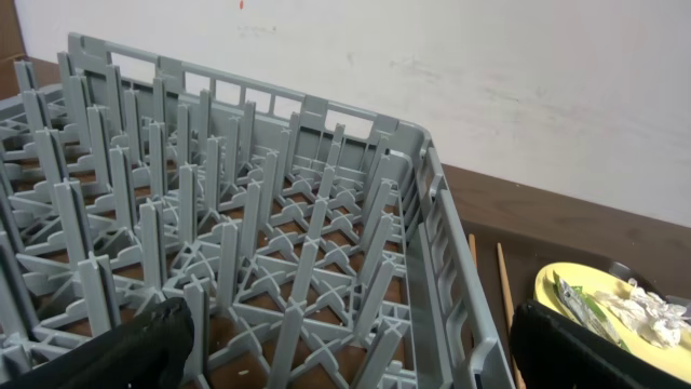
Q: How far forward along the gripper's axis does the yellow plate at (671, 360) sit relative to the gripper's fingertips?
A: Approximately 16.7 centimetres.
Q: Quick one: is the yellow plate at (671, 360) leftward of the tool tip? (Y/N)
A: N
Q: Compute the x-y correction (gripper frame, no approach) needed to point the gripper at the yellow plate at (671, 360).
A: Right by 31.9 centimetres / down by 22.5 centimetres.
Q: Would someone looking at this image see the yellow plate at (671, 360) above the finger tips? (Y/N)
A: N.
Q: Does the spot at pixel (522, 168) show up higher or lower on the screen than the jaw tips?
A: Higher.
